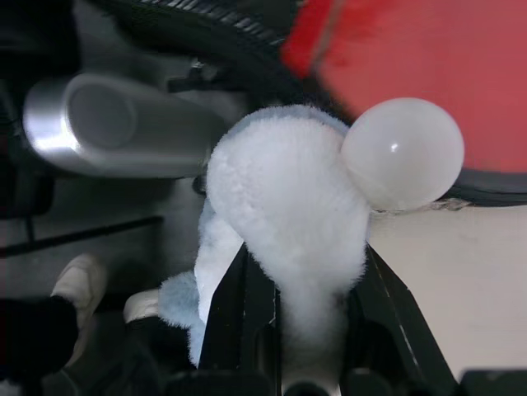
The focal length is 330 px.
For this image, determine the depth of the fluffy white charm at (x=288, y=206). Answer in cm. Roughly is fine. 7cm
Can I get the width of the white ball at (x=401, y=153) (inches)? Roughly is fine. 1in
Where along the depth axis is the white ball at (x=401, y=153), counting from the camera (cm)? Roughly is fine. 6cm
